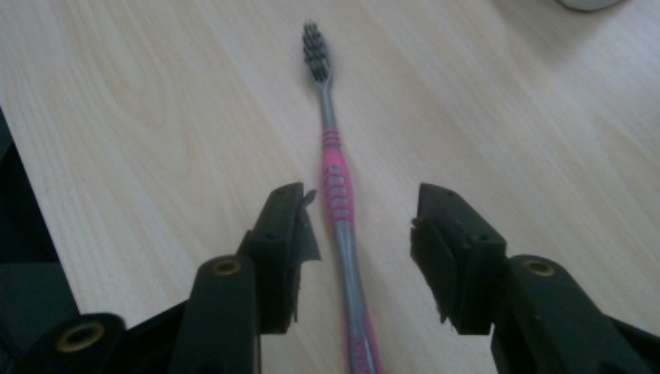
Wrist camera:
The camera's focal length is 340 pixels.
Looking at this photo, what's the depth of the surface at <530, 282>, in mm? 62 millimeters
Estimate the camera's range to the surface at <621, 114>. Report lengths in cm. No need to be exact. 18 centimeters
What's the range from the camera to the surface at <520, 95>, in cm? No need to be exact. 18 centimeters
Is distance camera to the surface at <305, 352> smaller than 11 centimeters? No
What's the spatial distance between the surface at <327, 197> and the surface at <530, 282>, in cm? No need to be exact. 10 centimeters
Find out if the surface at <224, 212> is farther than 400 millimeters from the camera No
